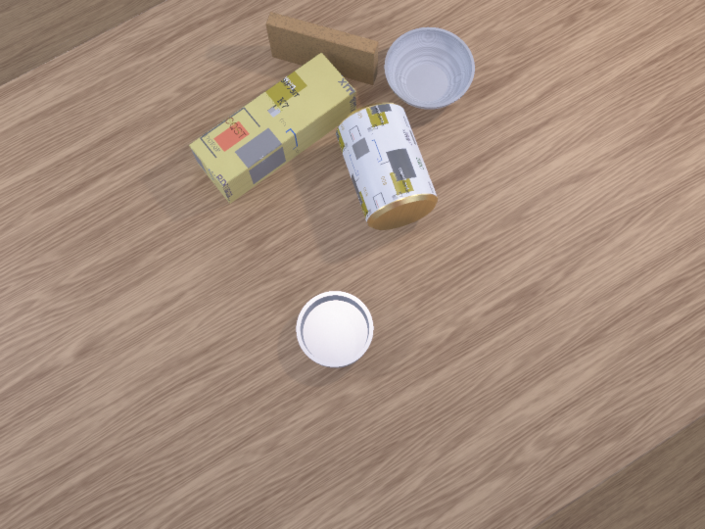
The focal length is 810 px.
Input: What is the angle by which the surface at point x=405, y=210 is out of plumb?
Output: 0°
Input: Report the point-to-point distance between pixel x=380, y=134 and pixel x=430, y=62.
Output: 15.0 cm
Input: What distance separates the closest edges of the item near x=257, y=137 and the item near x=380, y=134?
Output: 1.8 cm
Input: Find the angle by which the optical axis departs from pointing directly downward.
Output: 17°
